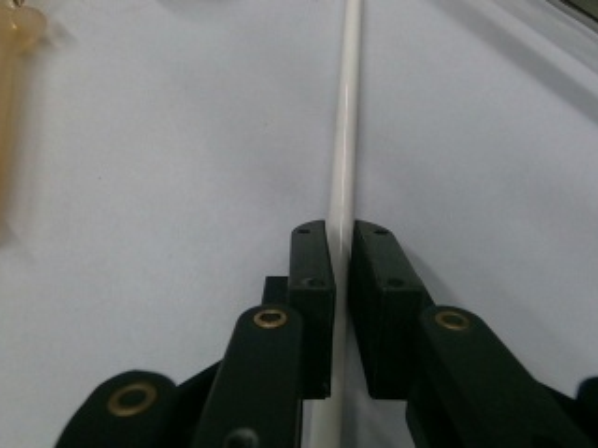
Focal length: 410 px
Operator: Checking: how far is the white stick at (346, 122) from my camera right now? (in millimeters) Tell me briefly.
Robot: In this image, the depth of the white stick at (346, 122) is roughly 123 mm.
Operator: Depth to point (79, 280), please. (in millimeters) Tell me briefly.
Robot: In this image, the depth of point (79, 280) is roughly 109 mm.
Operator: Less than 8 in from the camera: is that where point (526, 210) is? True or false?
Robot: True
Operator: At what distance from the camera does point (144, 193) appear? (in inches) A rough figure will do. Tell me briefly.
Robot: In camera coordinates, point (144, 193) has a depth of 5 in.
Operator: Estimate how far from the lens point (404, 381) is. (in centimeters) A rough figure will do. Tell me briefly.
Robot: From the viewpoint of this photo, point (404, 381) is 8 cm away.
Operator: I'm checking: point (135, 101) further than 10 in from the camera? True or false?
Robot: False
